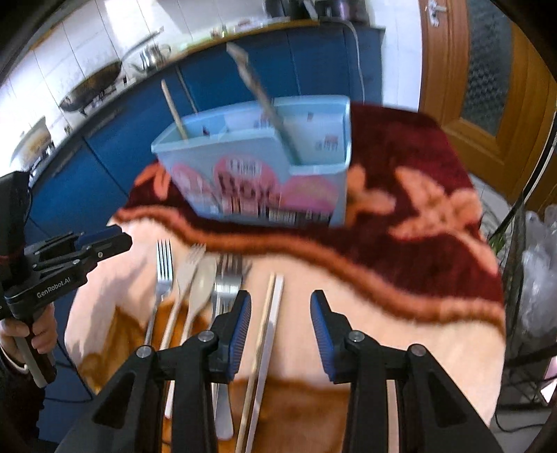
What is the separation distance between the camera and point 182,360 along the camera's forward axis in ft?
0.206

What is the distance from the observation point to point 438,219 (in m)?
0.196

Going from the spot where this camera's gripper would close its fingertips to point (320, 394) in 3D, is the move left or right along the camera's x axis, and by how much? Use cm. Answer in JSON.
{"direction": "right", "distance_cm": 3.0}

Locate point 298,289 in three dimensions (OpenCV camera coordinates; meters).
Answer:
(0.016, 0.041, 0.178)

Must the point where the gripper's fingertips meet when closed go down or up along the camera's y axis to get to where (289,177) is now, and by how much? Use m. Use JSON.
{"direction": "up", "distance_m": 0.088}

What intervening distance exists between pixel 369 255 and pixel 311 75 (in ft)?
3.219

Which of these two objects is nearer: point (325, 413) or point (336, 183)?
point (325, 413)

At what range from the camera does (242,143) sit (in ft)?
0.470

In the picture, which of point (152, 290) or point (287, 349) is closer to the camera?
point (287, 349)

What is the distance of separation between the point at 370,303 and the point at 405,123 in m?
0.327

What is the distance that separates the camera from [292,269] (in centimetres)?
18.9

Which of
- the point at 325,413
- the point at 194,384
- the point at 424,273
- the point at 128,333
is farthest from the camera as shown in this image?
the point at 128,333

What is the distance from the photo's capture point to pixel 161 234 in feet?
0.828

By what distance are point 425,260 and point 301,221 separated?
5.02 inches

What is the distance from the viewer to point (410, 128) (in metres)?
0.276

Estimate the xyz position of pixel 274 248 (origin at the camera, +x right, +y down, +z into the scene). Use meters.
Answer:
(-0.005, 0.007, 0.205)

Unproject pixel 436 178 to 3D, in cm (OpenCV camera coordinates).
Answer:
(19.8, -7.9, 20.8)

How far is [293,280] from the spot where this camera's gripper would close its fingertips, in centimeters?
5.5

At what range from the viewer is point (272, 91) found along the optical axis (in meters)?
0.729

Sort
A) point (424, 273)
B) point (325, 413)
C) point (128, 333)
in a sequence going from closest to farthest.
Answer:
point (325, 413) < point (424, 273) < point (128, 333)

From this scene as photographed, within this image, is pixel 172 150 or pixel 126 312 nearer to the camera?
pixel 172 150

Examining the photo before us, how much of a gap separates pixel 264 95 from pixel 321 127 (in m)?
0.060

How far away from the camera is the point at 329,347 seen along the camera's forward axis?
0.252ft

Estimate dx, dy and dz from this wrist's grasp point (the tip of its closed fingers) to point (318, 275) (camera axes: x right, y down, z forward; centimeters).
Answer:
(3.3, -0.8, 5.2)

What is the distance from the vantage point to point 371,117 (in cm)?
30.9

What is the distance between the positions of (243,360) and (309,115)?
0.221 metres

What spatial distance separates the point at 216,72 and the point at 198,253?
0.701 meters
